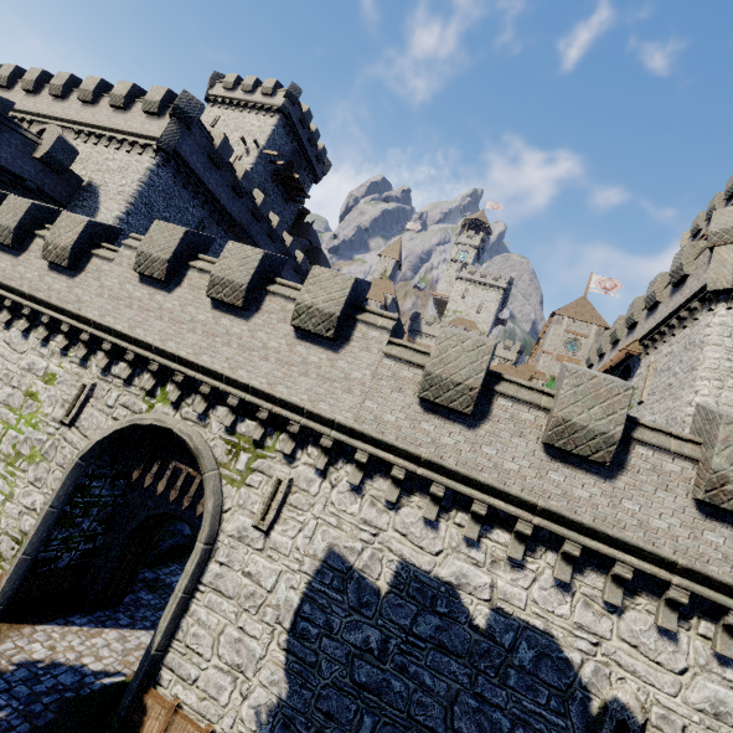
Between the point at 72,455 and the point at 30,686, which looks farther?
the point at 72,455

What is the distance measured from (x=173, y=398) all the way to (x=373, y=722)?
9.37 meters

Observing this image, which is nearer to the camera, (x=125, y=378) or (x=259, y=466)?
(x=259, y=466)

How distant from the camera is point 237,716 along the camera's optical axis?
9.22 meters

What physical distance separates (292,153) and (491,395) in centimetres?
4409

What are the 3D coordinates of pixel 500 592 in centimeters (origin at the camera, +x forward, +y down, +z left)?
(876, 496, -295)

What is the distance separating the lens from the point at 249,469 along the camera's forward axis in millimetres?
10823

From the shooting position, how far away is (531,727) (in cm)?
799

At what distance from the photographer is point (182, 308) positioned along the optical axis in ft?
40.3

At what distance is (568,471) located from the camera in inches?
342

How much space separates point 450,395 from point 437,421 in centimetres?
76

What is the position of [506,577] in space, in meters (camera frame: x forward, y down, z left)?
(8.82, 4.66, -3.11)

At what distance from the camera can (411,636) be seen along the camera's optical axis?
29.2ft

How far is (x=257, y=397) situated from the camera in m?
11.0

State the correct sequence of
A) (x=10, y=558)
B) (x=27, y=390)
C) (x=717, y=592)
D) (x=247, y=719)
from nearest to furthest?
(x=717, y=592), (x=247, y=719), (x=10, y=558), (x=27, y=390)

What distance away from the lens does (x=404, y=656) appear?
8.82 metres

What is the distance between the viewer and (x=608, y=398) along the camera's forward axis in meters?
8.45

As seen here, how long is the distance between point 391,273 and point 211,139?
1853 inches

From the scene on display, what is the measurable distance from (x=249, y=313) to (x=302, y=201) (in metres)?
39.1

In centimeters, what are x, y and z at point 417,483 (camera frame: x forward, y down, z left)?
(980, 287, -126)

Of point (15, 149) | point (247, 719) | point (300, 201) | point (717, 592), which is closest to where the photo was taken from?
point (717, 592)

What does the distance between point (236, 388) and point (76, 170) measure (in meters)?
24.8

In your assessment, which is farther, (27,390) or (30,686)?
(27,390)
